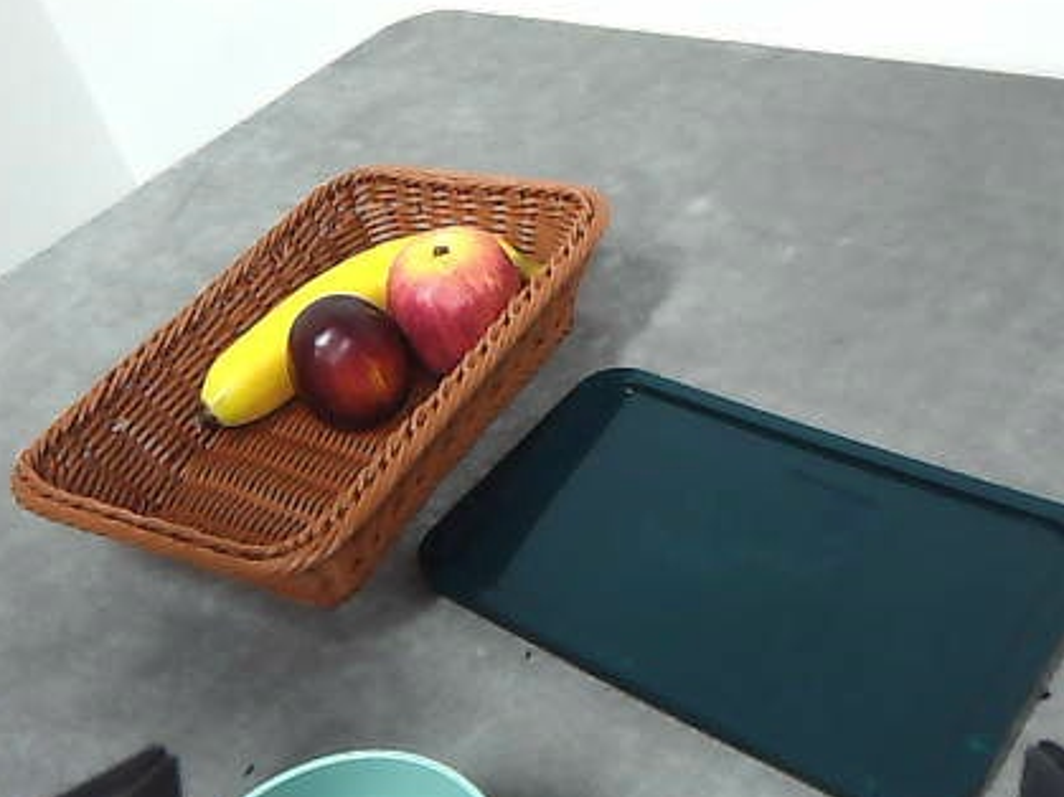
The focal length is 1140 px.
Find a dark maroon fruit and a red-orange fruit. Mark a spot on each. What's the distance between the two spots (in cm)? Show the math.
Dark maroon fruit: pixel (351, 359), depth ~ 56.5 cm
Red-orange fruit: pixel (453, 298), depth ~ 56.7 cm
Offset across the image ~ 5.9 cm
Depth offset = 56.7 - 56.5 = 0.2 cm
Total distance = sqrt(offset across the image**2 + depth offset**2) = sqrt(5.9**2 + 0.2**2) = 5.9 cm
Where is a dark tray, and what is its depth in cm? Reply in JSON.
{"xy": [770, 585], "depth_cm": 48.2}
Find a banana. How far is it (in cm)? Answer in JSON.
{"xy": [250, 374], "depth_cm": 59.2}
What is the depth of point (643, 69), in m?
0.853
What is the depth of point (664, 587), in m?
0.492
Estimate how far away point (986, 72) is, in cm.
76.0
